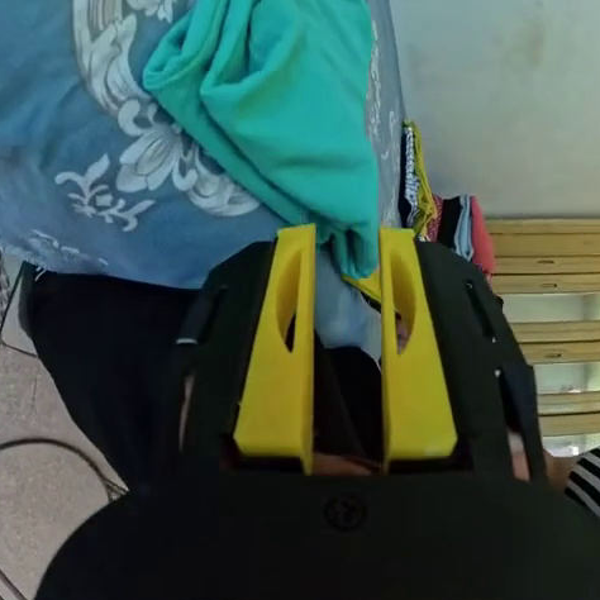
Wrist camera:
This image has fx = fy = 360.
1. Which is nearer in depth, the spot at pixel (156, 93) or the spot at pixel (467, 213)? Answer in a sentence.
The spot at pixel (156, 93) and the spot at pixel (467, 213) differ in depth, and the closer of them is the spot at pixel (156, 93).
2. What's the distance from my viewpoint to the spot at pixel (541, 199)? Use centimetres. Answer in a sentence.
Seen from the camera, the spot at pixel (541, 199) lies at a depth of 195.5 centimetres.
3. What's the camera depth reading for the spot at pixel (44, 285)? Use centimetres. Tell me briefly.
The depth of the spot at pixel (44, 285) is 51.0 centimetres.
4. between the spot at pixel (144, 287) and the spot at pixel (593, 141) which is further from camera
Answer in a sentence.
From the camera's viewpoint, the farther of the spot at pixel (144, 287) and the spot at pixel (593, 141) is the spot at pixel (593, 141).
5. does the spot at pixel (444, 39) sit further than 50 centimetres away from the lens
Yes or no?
Yes.
6. Work out how far the spot at pixel (541, 199) is from the spot at pixel (144, 287). Use centimetres. Answer in a sentence.
From the spot at pixel (541, 199) to the spot at pixel (144, 287) it is 244.9 centimetres.
7. What's the length of the vector from the spot at pixel (444, 39) to the spot at pixel (593, 141)? Use centimetres. Answer in a sentence.
Between the spot at pixel (444, 39) and the spot at pixel (593, 141), the distance is 106.4 centimetres.
